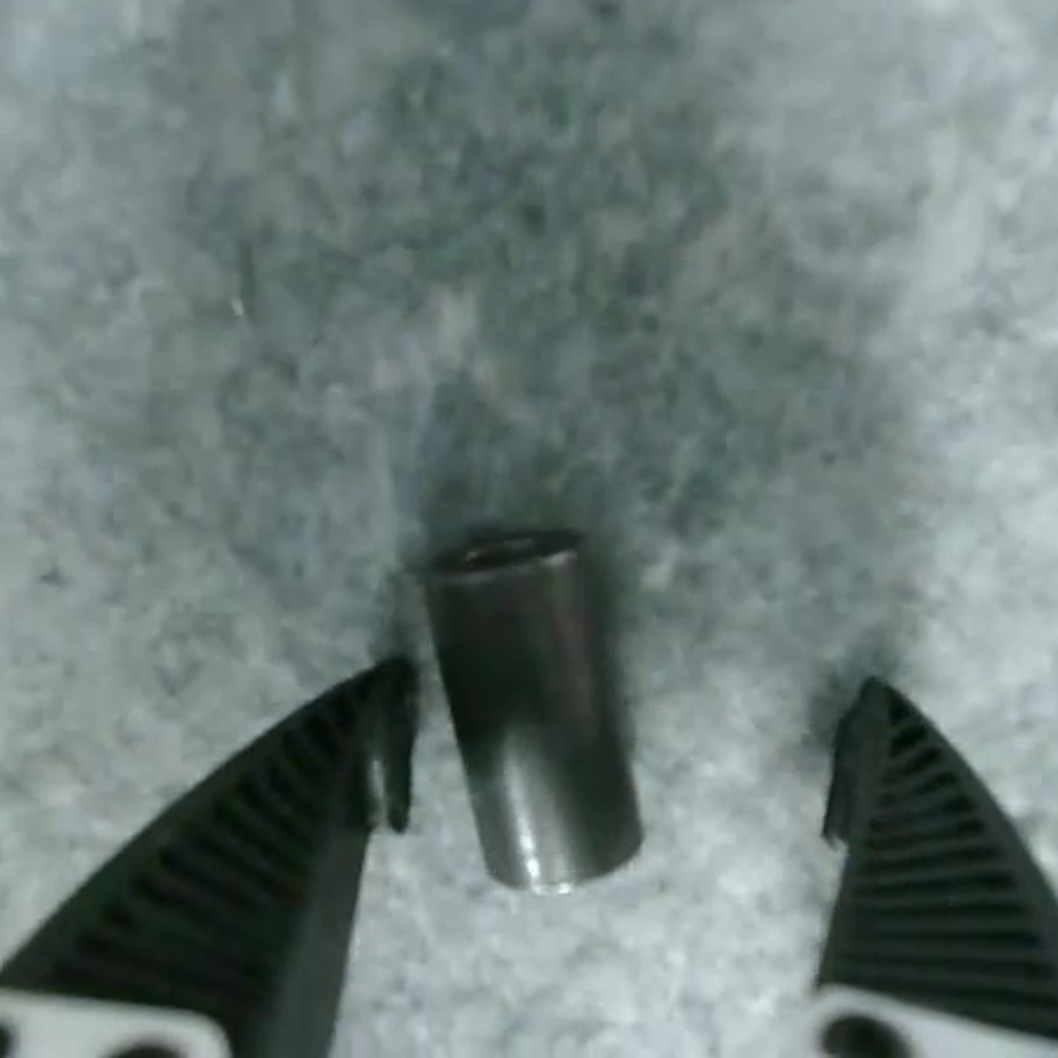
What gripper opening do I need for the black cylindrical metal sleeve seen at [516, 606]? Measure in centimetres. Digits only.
1.7
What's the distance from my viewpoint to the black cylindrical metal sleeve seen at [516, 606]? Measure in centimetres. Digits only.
10.5
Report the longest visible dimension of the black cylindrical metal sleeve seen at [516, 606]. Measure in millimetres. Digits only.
37
